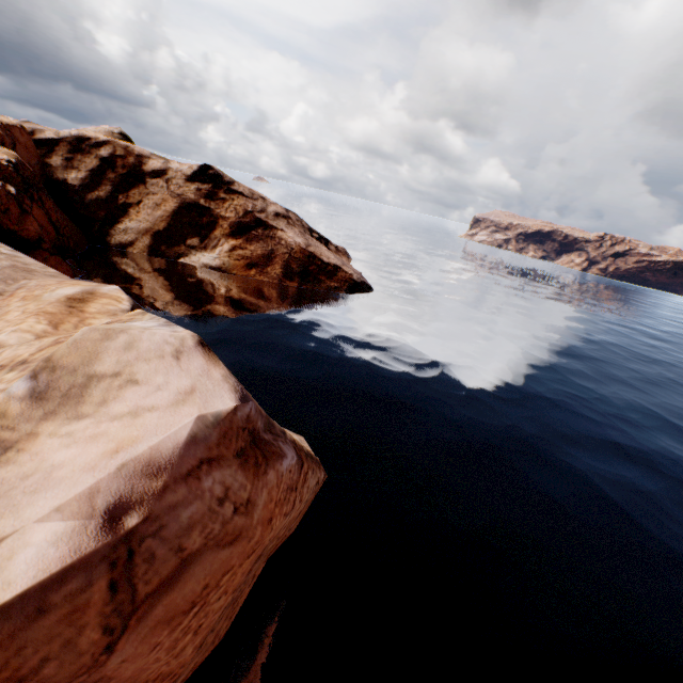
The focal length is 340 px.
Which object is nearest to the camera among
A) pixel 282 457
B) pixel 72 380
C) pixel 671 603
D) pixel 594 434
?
pixel 72 380

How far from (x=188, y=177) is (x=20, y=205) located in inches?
619

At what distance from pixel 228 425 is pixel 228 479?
699mm

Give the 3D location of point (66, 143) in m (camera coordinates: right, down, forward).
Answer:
(-27.21, -19.60, 33.81)

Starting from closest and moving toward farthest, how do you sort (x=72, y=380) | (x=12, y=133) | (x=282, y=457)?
(x=72, y=380) < (x=282, y=457) < (x=12, y=133)

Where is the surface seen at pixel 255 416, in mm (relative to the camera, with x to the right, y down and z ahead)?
(-1319, 1155, 5242)

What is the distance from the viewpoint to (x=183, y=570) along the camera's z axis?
410 centimetres

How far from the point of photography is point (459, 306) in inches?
1700

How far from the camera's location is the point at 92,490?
3.57 meters

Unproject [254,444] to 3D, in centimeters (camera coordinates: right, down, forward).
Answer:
(-133, 157, 520)

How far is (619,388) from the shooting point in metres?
29.5

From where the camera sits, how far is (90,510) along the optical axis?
11.5 ft

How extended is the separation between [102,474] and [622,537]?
749 inches

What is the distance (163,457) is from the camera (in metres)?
3.99

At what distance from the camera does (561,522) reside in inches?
564

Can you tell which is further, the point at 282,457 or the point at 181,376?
the point at 282,457

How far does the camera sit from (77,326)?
21.9 feet

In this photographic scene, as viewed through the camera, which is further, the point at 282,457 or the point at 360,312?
the point at 360,312

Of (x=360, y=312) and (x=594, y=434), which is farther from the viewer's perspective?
(x=360, y=312)

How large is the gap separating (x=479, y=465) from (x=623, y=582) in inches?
239

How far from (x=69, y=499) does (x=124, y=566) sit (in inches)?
34.8

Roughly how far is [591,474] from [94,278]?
35730mm

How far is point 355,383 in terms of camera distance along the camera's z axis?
20844 millimetres
